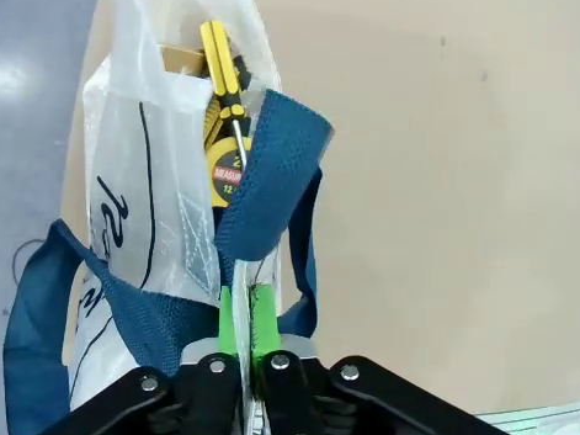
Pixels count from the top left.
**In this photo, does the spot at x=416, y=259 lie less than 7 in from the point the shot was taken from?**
no

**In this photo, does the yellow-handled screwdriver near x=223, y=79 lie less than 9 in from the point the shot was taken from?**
yes

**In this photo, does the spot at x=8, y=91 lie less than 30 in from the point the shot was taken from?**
no

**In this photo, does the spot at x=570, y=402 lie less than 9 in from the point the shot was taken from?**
no

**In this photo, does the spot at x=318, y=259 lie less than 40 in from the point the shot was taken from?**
yes

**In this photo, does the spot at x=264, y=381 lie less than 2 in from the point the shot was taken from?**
no

